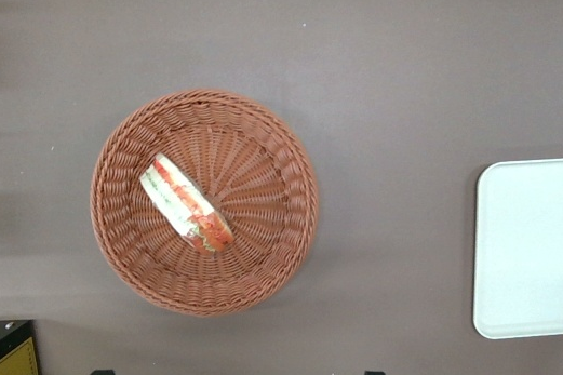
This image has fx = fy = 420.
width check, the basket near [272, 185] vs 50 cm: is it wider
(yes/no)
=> No
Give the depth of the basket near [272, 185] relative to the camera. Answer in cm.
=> ~58.5 cm
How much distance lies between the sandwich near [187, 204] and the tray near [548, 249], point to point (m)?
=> ~0.527 m
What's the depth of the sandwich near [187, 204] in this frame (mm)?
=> ~487 mm
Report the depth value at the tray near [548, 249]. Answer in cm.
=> ~61.9 cm
